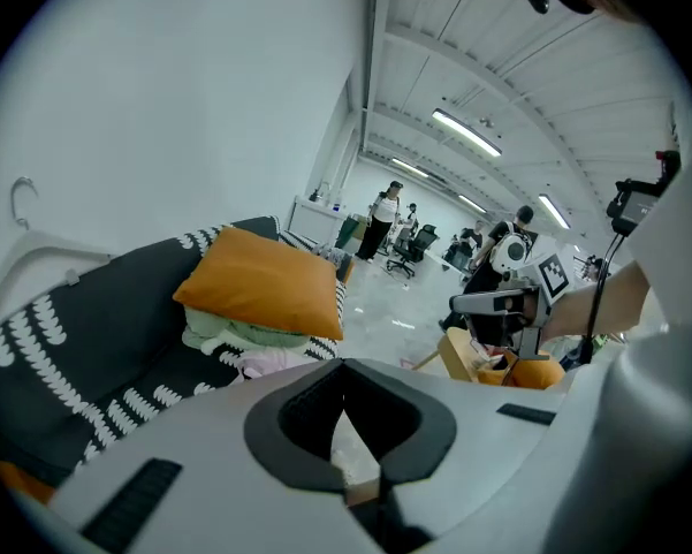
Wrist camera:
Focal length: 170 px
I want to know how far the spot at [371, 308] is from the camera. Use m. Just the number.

1.869

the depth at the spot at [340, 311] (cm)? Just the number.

97.2

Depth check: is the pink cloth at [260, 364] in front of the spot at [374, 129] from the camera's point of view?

Yep.

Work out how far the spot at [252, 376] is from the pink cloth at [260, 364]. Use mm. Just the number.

39

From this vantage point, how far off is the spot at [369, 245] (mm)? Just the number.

3292

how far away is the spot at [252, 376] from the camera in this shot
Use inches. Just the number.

14.5

